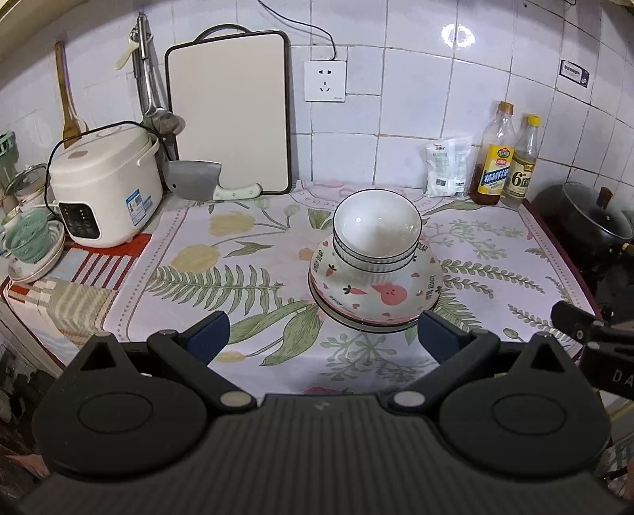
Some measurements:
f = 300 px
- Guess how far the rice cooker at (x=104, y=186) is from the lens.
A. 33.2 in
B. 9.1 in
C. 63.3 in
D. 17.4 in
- D. 17.4 in
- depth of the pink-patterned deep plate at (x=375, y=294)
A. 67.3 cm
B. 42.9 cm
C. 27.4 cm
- B. 42.9 cm
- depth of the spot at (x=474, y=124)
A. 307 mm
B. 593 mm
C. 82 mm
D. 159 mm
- B. 593 mm
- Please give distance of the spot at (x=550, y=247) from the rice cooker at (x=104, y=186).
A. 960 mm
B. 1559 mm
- A. 960 mm
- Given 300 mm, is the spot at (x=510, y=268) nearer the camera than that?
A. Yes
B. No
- B. No
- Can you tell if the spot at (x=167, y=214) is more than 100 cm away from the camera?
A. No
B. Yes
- A. No
